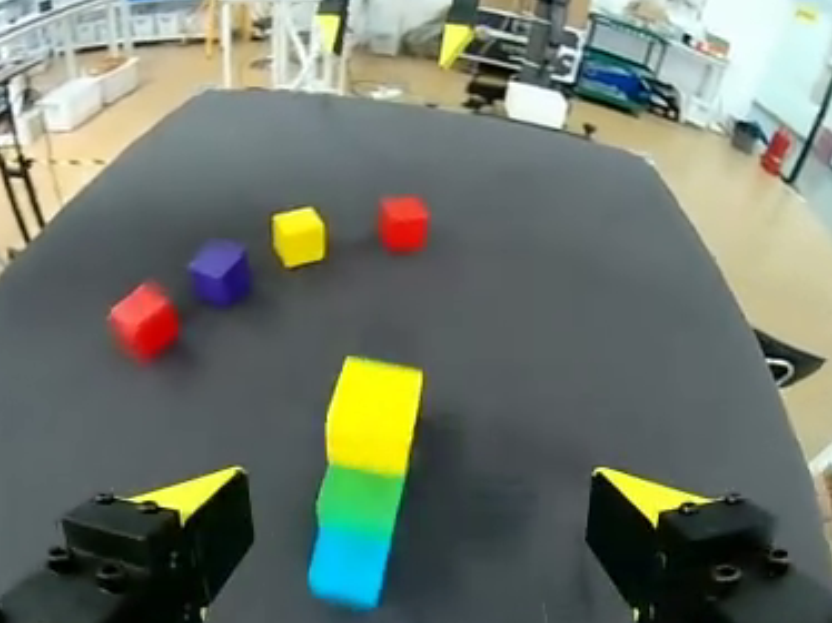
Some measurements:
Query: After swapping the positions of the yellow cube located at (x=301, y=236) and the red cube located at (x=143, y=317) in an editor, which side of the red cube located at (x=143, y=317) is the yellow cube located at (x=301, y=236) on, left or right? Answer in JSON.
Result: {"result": "left"}
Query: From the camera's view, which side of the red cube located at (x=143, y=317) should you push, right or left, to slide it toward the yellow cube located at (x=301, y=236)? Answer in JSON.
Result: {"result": "left"}
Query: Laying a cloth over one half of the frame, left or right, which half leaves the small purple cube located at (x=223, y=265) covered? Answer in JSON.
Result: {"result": "left"}
